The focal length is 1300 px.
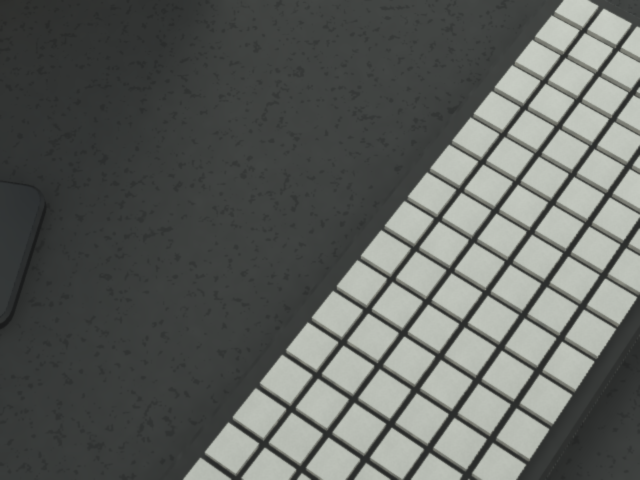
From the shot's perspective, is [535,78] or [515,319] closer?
[515,319]

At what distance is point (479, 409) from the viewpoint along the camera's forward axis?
1.806 ft

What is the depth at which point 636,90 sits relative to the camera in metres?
0.634

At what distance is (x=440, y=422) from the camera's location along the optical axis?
1.796 feet

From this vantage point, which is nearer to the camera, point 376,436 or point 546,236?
point 376,436

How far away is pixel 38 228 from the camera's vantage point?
605 millimetres

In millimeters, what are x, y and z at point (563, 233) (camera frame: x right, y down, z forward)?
(111, -3, 592)

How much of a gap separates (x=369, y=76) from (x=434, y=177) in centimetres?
7.7

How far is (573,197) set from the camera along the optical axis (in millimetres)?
601

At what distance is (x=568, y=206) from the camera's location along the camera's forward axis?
599mm

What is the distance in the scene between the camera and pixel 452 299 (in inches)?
22.65

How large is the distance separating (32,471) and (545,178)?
0.265 m

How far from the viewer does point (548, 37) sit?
64.6cm

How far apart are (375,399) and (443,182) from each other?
113mm

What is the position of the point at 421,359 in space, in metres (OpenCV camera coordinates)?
(0.044, 0.051, 0.561)

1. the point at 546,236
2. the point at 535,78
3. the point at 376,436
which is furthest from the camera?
the point at 535,78

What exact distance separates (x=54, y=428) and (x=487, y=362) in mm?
189

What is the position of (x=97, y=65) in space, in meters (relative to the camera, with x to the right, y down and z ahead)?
(-0.112, -0.088, 0.656)

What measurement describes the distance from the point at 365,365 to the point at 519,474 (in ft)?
0.259

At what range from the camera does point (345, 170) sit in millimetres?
627

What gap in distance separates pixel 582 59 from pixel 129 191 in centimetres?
23.0

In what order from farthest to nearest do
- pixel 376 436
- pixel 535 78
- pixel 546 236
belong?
pixel 535 78, pixel 546 236, pixel 376 436

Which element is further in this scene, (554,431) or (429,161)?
(429,161)
